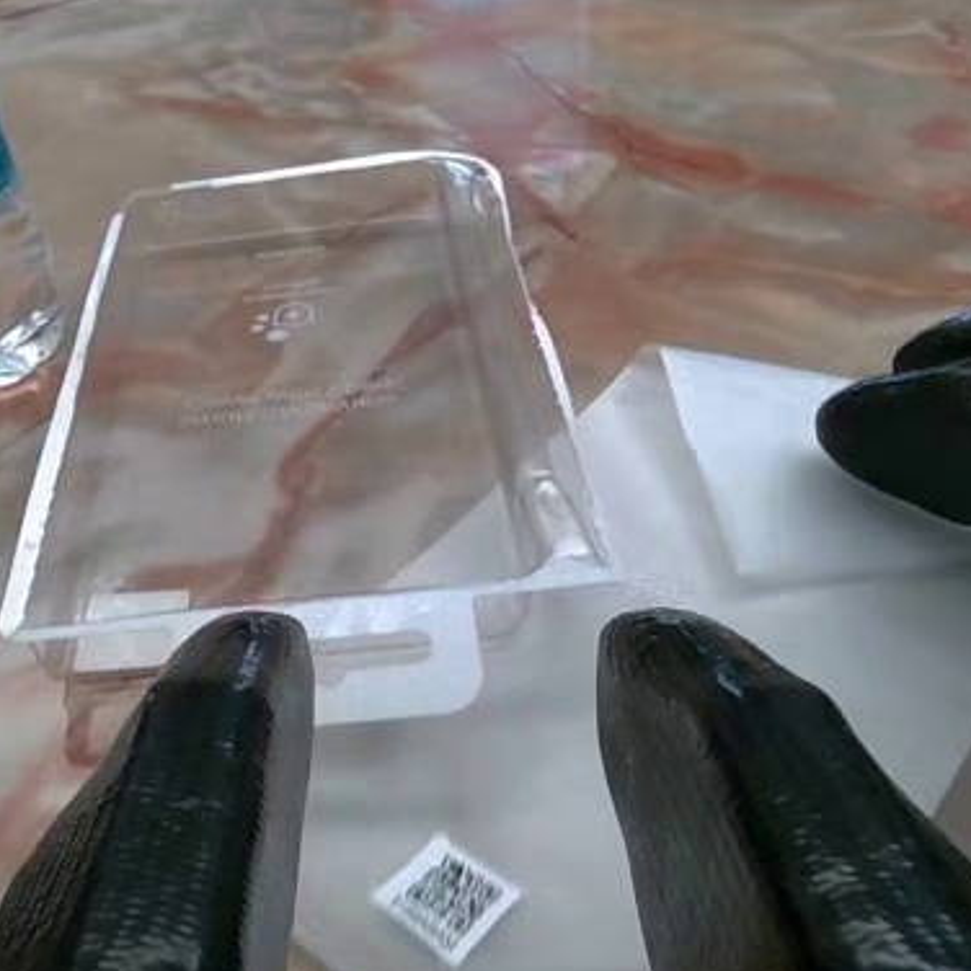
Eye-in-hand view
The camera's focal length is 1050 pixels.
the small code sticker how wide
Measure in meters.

about 0.015 metres

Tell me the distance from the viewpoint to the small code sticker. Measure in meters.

about 0.148 metres

